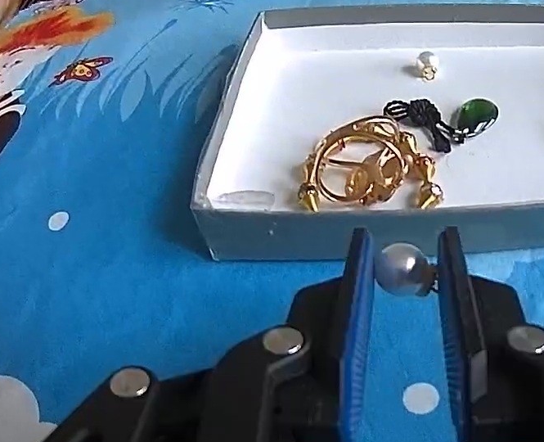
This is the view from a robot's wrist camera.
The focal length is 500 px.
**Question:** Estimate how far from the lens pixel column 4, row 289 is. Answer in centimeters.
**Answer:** 22.9

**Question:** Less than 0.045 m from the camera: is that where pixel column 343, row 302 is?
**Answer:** no

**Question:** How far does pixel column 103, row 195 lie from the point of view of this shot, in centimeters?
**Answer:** 26.1

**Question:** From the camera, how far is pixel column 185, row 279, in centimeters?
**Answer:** 21.9

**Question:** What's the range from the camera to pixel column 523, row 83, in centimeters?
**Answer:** 26.3

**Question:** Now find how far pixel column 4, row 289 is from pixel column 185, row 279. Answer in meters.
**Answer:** 0.100

